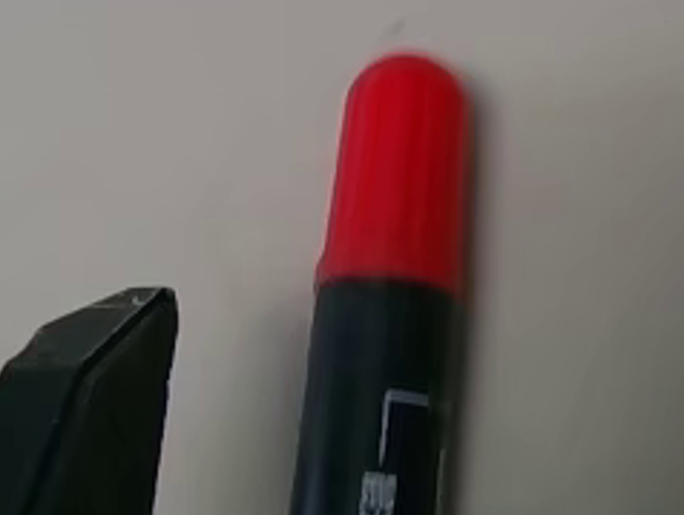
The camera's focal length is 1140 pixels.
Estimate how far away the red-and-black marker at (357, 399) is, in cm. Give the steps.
Real size ≈ 1.9 cm
Endpoints: (304, 394), (450, 409)
Size in pixels = √((450 − 304)² + (409 − 394)²) = 147 px
Distance from the camera = focal length × real size / size in pixels = 1140 × 1.9 / 147 = 14.7 cm
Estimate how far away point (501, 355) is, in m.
0.150
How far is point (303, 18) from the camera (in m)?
0.170
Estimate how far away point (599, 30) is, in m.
0.162
